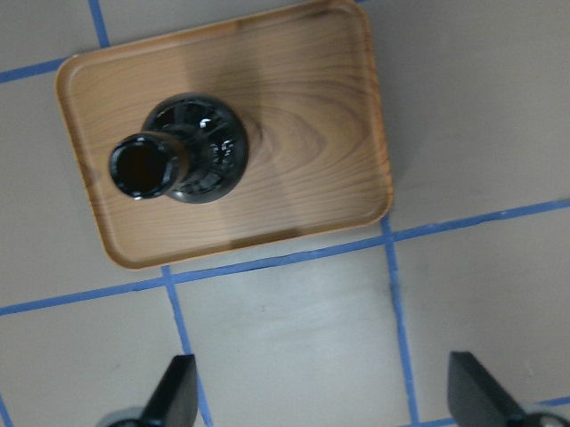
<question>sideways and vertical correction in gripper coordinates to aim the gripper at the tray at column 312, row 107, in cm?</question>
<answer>1.2 right and 13.9 up</answer>
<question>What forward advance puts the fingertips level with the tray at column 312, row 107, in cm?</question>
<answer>27.2</answer>
